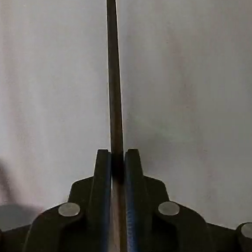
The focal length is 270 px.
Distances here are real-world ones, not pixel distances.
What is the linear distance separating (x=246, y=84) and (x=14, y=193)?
16.7cm

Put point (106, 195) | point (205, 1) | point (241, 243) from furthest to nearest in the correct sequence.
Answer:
1. point (205, 1)
2. point (106, 195)
3. point (241, 243)

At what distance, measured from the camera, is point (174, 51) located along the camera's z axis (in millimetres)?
157

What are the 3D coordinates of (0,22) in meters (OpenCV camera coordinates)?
(-0.089, -0.071, 0.162)

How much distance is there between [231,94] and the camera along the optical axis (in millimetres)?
156

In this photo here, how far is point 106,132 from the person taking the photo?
0.525 ft

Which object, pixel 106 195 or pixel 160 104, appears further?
pixel 160 104

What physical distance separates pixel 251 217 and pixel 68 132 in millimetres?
133

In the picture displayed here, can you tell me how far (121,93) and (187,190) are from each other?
0.07 m

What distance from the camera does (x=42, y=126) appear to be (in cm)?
16.2

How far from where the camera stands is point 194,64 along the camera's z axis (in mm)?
157

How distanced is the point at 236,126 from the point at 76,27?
12.0 cm

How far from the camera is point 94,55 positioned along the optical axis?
15.9 cm

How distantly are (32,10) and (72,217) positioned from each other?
0.469 feet

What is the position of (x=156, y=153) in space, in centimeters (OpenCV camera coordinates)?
(1.8, 1.6, 15.9)

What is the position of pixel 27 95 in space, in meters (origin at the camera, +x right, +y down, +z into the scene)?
(-0.064, -0.019, 0.162)

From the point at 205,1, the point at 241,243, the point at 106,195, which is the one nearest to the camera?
the point at 241,243

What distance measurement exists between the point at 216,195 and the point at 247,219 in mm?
31

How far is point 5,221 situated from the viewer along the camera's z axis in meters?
0.17

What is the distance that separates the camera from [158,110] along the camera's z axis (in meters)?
0.16

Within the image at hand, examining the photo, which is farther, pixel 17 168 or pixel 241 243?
pixel 17 168

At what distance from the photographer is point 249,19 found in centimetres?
15.4
